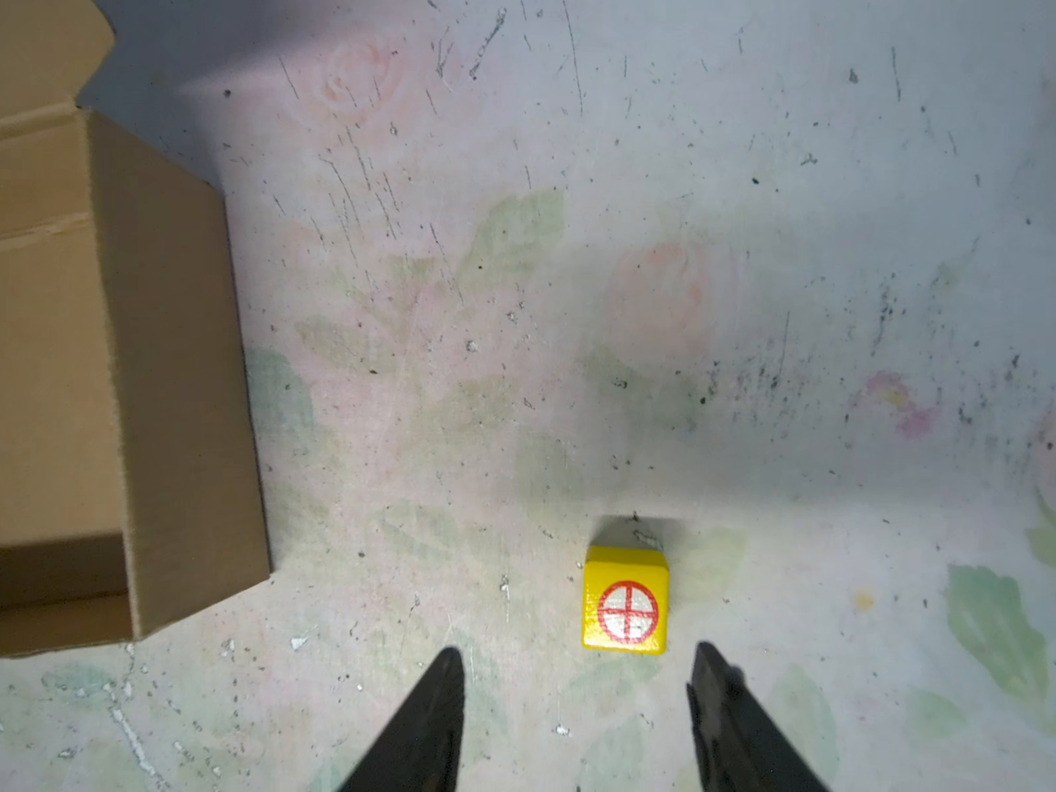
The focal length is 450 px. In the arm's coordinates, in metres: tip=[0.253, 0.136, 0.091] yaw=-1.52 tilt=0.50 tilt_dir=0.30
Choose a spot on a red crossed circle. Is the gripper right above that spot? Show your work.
Red crossed circle: pixel (627, 602)
Spot straight below the gripper: (589, 569)
Gap right in the picture ~ 0.014 m
Gap up in the picture ~ -0.010 m
Picture right, in the arm's axes = (cos(yaw), sin(yaw)) = (cos(-1.52), sin(-1.52)) = (0.051, -0.999)
Picture up, in the arm's axes = (-sin(yaw), cos(yaw)) = (0.999, 0.051)
Move = gap right * picture right + gap up * picture up = 0.014 * (0.051, -0.999) + (-0.010) * (0.999, 0.051) = (-0.009, -0.014) m
Goal = tip + move = (0.253, 0.136) + (-0.009, -0.014) = (0.244, 0.122) m
Distance to move = sqrt((-0.009)**2 + (-0.014)**2) = 0.017 m
Lined up (within 0.02 m)? 0.017 < 0.02, so yes
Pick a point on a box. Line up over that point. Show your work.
Box: pixel (64, 344)
Spot straight below the gripper: (589, 569)
Gap right in the picture ~ -0.228 m
Gap up in the picture ~ 0.082 m
Picture right, in the arm's axes = (cos(yaw), sin(yaw)) = (cos(-1.52), sin(-1.52)) = (0.051, -0.999)
Picture up, in the arm's axes = (-sin(yaw), cos(yaw)) = (0.999, 0.051)
Move = gap right * picture right + gap up * picture up = -0.228 * (0.051, -0.999) + 0.082 * (0.999, 0.051) = (0.070, 0.232) m
Goal = tip + move = (0.253, 0.136) + (0.070, 0.232) = (0.323, 0.368) m
Distance to move = sqrt(0.070**2 + 0.232**2) = 0.242 m
Lined up before moving (within 0.02 m)? 0.242 >= 0.02, so no
